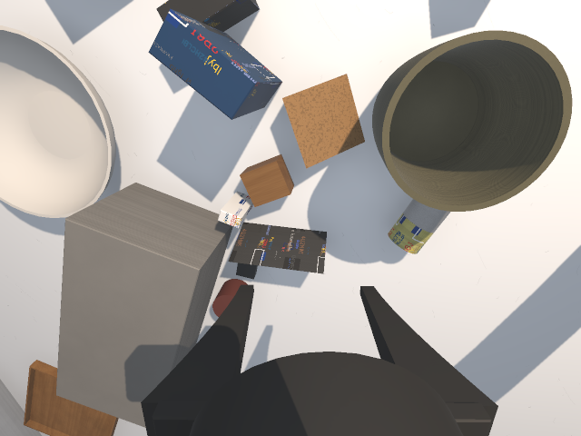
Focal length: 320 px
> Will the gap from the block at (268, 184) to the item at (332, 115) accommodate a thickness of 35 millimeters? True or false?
false
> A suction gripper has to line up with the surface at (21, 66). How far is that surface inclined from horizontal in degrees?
~36°
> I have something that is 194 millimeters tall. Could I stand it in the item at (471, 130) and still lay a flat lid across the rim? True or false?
false
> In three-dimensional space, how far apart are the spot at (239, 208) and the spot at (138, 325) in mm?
~138 millimeters
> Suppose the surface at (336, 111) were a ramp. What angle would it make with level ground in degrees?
~31°
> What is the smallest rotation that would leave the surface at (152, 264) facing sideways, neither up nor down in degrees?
~90°
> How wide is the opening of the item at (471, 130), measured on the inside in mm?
~91 millimeters
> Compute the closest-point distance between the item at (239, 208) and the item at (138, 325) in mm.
~22 millimeters
